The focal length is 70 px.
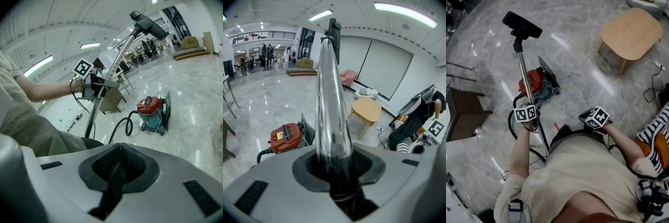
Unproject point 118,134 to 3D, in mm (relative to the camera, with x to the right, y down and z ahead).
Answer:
(139, 444, 1203)

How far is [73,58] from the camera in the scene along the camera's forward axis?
2712 mm

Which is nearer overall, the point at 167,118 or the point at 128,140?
the point at 167,118

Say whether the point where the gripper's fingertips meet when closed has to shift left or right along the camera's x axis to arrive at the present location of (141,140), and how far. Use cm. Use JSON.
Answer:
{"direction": "right", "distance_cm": 41.0}

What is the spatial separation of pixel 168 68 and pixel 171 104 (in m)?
2.138

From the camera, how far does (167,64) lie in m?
1.985

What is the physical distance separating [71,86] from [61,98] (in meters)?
6.317

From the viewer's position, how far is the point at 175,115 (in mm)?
683

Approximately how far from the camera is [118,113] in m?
1.760

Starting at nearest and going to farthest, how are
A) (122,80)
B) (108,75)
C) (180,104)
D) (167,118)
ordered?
(108,75)
(167,118)
(180,104)
(122,80)

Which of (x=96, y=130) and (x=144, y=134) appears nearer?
(x=144, y=134)

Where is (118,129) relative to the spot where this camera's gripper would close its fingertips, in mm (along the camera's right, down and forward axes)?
(145, 311, 1210)

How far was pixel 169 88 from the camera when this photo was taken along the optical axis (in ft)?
3.541

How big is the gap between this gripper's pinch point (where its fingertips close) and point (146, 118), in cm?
66.2

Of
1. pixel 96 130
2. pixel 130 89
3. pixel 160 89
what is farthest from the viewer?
pixel 130 89

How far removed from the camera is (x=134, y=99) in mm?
1746

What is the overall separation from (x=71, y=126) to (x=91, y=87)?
19.551ft

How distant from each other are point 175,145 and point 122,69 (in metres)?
5.528

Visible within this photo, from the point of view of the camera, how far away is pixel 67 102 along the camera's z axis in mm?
5273

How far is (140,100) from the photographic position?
5.003 ft

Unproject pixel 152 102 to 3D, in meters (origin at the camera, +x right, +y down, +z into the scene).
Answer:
(0.425, -0.099, 0.599)

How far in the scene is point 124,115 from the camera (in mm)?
1527

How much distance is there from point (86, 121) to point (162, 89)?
3317 millimetres

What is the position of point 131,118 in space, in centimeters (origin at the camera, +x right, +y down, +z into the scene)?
(40.2, 14.8, 129.3)

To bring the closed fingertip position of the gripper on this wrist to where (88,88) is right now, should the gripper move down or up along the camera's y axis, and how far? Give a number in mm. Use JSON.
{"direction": "up", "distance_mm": 145}

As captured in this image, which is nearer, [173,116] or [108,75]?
[108,75]

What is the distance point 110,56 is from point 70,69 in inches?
112.14
